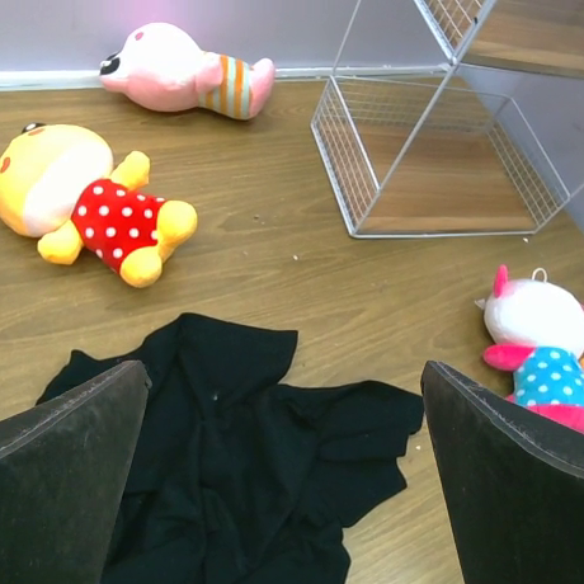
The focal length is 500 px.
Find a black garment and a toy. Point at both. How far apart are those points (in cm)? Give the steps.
Black garment: at (253, 469), depth ≈ 40.8 cm
Toy: at (55, 189), depth ≈ 43.7 cm
Offset in the image plane ≈ 29.7 cm
Depth offset = 43.7 - 40.8 = 2.9 cm
Straight-line distance = √(offset in the image plane² + depth offset²) = √(29.7² + 2.9²) = 29.8 cm
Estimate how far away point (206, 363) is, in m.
0.47
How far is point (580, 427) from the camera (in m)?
0.49
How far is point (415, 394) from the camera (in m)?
0.52
